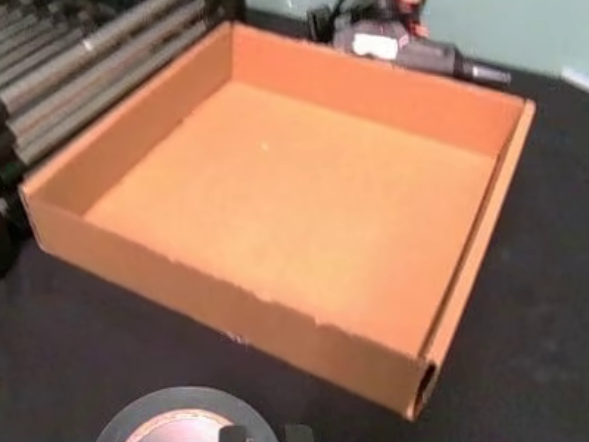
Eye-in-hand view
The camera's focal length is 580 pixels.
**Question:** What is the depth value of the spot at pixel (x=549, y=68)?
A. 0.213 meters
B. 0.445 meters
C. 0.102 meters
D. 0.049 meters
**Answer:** B

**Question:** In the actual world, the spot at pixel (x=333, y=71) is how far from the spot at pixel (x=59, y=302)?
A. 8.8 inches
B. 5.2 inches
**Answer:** A

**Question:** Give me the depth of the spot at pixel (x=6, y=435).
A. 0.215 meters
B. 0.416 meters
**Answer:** A

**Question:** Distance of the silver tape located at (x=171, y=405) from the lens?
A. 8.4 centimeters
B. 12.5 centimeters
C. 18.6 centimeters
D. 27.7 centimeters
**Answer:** C

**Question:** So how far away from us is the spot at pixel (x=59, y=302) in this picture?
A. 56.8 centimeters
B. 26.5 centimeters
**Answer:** B

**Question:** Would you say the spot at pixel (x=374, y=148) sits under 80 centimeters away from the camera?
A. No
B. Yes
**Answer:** B

